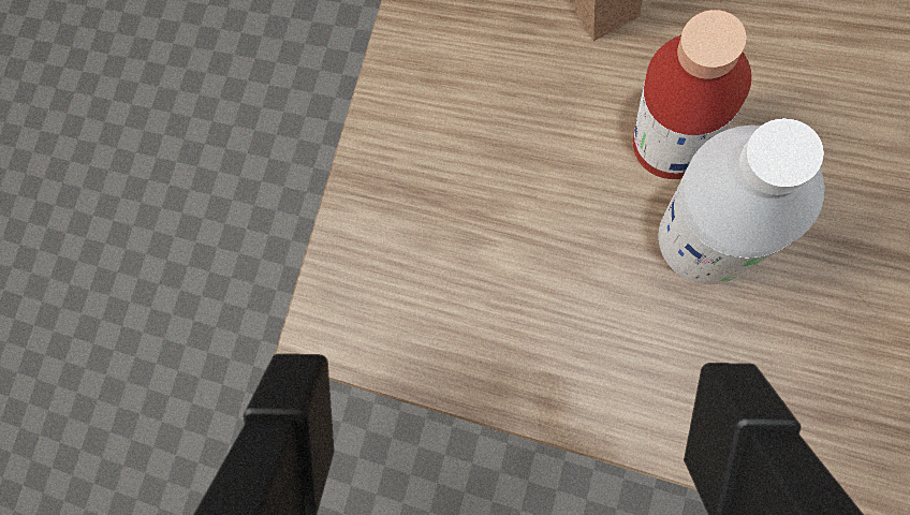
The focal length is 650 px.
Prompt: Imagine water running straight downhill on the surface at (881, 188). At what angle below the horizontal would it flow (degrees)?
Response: 0 degrees

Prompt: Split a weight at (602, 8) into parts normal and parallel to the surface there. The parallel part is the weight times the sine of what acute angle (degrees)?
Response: 90 degrees

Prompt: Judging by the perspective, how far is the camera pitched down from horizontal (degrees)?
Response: 75 degrees

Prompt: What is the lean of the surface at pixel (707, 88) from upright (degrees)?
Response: 27 degrees

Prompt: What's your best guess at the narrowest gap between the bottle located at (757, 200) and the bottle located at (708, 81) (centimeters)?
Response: 1.1 cm

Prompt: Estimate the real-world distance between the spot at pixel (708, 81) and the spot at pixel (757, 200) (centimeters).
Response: 7.4 cm

